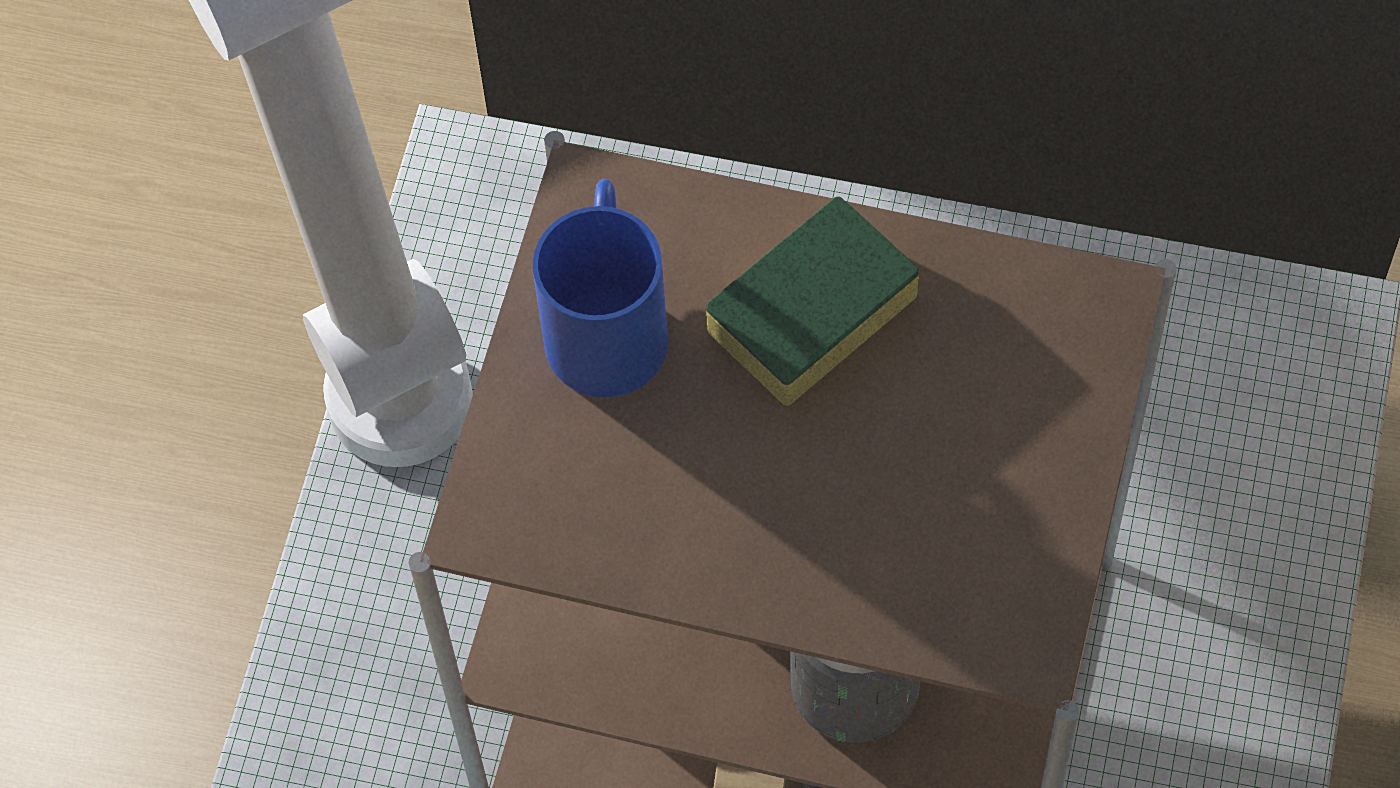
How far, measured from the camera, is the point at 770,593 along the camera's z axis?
1.847 m

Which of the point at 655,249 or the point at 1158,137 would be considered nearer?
the point at 655,249

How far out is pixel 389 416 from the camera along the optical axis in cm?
234.8

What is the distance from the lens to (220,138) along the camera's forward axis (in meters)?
3.261

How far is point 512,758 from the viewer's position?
7.441 feet

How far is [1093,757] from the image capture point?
226.4 cm

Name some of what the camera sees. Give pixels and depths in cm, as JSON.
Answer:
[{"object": "sponge", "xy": [812, 300], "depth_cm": 189.0}]

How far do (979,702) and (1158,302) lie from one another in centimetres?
28.1

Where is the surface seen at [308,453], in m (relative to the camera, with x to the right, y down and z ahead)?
(-0.372, 0.057, 3.105)

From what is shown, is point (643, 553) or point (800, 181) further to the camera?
point (800, 181)

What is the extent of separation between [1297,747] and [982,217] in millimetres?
468

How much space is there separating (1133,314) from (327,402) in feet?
2.263

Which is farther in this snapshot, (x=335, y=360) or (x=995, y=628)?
(x=335, y=360)

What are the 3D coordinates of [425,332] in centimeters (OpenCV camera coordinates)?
(-19.1, -4.3, 226.9)

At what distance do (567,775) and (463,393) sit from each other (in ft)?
0.965

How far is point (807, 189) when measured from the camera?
2.468 metres

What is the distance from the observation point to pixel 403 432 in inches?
92.49

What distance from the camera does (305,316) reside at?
228.2 centimetres
